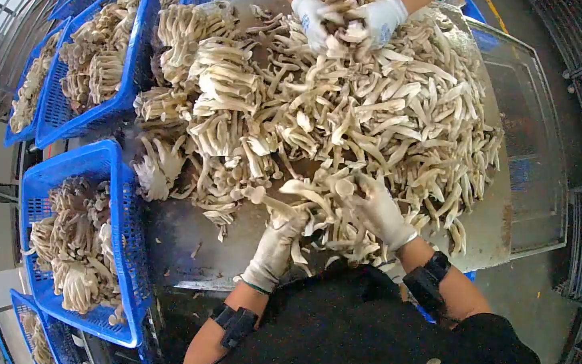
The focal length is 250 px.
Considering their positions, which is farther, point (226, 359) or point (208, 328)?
point (208, 328)

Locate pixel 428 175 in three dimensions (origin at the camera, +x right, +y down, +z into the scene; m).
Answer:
(0.298, -0.018, 0.477)

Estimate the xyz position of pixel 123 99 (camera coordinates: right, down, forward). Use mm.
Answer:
(-405, -211, 477)

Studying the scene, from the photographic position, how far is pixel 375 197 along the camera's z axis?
0.359m

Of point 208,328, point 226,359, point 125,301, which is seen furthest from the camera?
point 125,301

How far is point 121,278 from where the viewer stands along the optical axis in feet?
1.281

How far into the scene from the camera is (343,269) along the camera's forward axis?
53.0 cm

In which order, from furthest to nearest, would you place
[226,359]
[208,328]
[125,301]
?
1. [125,301]
2. [208,328]
3. [226,359]

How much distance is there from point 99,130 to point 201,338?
1.820 ft

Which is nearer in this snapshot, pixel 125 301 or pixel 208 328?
pixel 208 328

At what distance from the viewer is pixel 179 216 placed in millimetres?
556

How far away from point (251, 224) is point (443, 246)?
0.480m

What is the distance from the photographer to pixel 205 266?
554 millimetres

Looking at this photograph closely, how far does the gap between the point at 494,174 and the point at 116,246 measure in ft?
3.138

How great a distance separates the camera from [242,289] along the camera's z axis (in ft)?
1.201

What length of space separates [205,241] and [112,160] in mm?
290

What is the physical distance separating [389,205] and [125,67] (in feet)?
2.089

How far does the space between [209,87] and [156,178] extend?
0.238m

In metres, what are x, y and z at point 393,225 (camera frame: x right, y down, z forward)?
(0.151, 0.062, 0.337)

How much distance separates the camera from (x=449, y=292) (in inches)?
11.39

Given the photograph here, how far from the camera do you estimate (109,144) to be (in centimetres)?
41.5

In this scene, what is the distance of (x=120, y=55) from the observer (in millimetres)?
479
